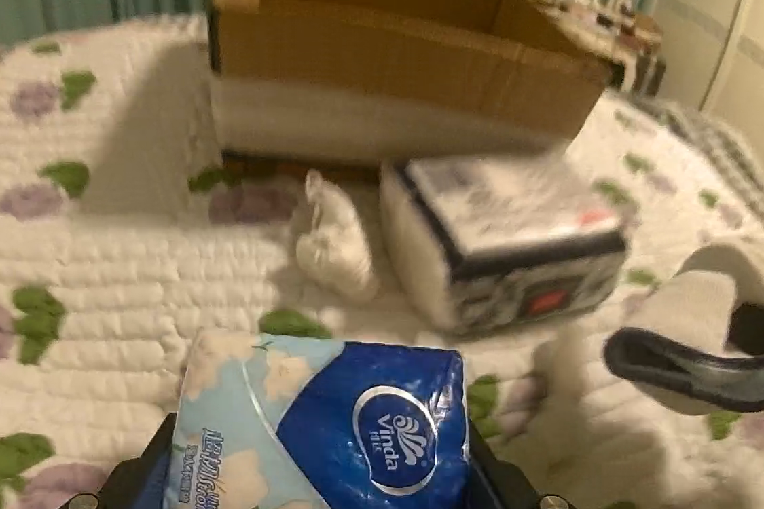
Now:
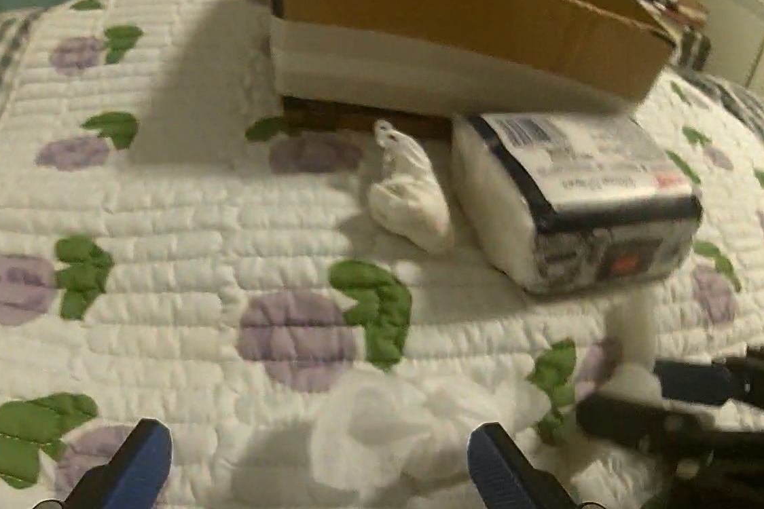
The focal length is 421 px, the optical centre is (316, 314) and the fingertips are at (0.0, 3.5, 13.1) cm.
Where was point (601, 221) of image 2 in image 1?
[517, 263]
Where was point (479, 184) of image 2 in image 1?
[401, 233]
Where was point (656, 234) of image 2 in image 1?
[578, 270]
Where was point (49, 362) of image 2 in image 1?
[9, 404]
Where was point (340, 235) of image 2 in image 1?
[271, 286]
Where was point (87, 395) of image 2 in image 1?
[45, 435]
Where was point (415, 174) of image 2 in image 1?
[341, 225]
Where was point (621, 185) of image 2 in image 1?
[539, 227]
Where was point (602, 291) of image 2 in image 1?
[526, 327]
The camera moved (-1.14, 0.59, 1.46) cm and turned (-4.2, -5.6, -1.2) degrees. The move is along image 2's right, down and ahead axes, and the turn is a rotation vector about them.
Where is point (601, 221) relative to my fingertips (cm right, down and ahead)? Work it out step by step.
Match in image 1: (517, 263)
Lens distortion: too large to triangulate
Depth by eye: about 13.2 cm
Right of the camera: about 11.0 cm
Down from the camera: about -3.6 cm
From the fingertips = (right, down, depth) - fingertips = (11.0, -3.6, 13.2) - (0.0, 3.5, 13.1) = (11.0, -7.1, 0.1) cm
Between the fingers? no
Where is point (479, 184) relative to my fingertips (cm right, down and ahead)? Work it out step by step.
Match in image 1: (401, 233)
Lens distortion: too large to triangulate
Depth by eye: about 16.5 cm
Right of the camera: about 7.0 cm
Down from the camera: about -5.6 cm
From the fingertips = (right, down, depth) - fingertips = (7.0, -5.6, 16.5) - (0.0, 3.5, 13.1) = (7.0, -9.1, 3.4) cm
Between the fingers? no
